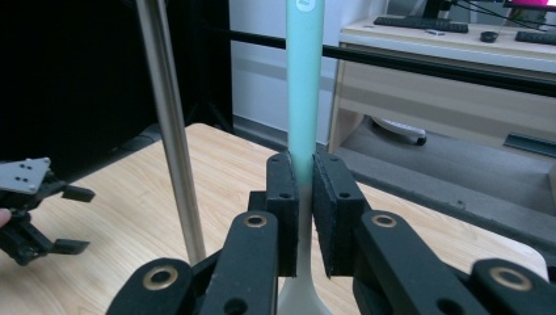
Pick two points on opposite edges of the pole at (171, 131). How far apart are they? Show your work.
Actual size: about 1.7 cm
Endpoints: (162, 133), (184, 129)
Apparent size = sqrt((184 - 162)^2 + (133 - 129)^2) = 22 px
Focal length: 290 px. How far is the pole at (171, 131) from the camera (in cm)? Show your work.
Distance from the camera = focal length * actual size / apparent size = 290 * 1.7 / 22 = 22.4 cm
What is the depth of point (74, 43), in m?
1.28
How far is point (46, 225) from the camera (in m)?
0.49
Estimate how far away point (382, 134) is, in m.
1.99
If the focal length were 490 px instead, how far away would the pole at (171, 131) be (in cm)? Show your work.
Distance from the camera = focal length * actual size / apparent size = 490 * 1.7 / 22 = 37.9 cm
